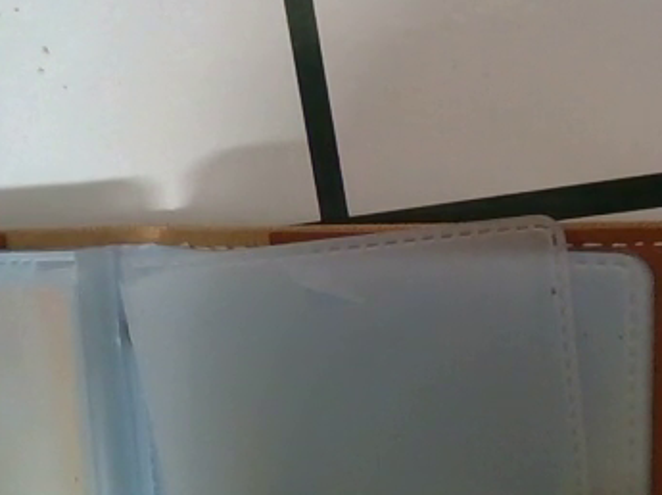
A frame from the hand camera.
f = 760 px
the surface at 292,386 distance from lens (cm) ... 9.4
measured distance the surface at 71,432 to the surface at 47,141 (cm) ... 4.2
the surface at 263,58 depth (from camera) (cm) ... 10.1
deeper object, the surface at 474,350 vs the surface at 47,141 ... surface at 47,141
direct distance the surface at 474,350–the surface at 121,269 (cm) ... 4.7
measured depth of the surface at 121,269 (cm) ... 10.1
